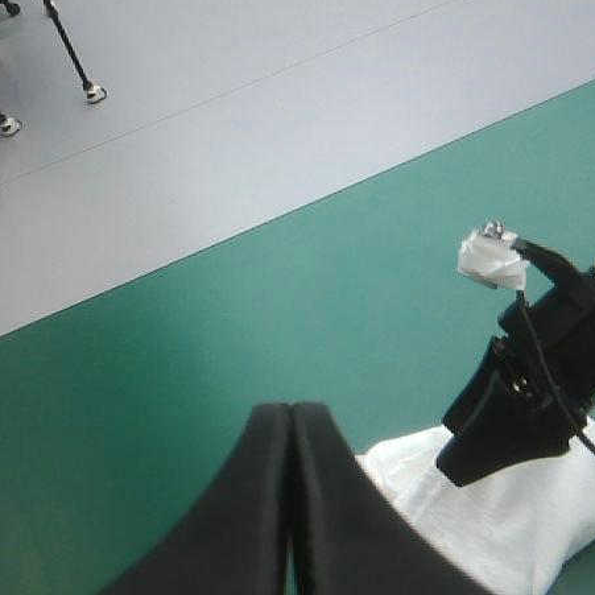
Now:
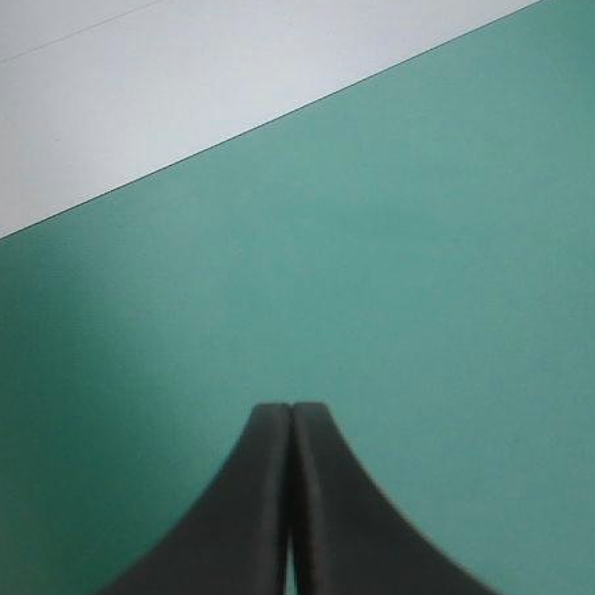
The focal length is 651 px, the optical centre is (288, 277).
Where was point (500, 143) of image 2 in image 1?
out of view
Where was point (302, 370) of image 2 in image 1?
[407, 403]
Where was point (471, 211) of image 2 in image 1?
[577, 256]
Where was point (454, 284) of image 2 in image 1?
hidden
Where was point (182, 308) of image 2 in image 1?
[293, 343]
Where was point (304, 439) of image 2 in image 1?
on the gripper
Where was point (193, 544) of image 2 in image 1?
on the gripper
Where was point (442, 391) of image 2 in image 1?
hidden
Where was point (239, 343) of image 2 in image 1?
[346, 377]
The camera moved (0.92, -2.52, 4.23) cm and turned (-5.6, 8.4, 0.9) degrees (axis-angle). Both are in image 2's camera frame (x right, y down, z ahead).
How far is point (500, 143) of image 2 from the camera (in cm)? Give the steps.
In image 1: out of view, so can't triangulate
Depth by eye ≈ 69.2 cm
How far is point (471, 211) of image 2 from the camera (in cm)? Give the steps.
In image 1: (577, 256)
Lens distortion: small
Without the rotation = (577, 256) rotated by (5.6, -8.4, -0.9) degrees = (470, 191)
Disparity in y = 191 − 211 = -20 px
Pixels from centre = 191 − 277 = -86 px
Depth = (focal length × move down − pixels from centre × move ahead) ÷ disparity = (651 × (-2.52) − (-86) × 4.23) ÷ (-20) = (-1640.52 − (-363.78)) ÷ (-20) = -1276.74 ÷ (-20) = 63.8 cm
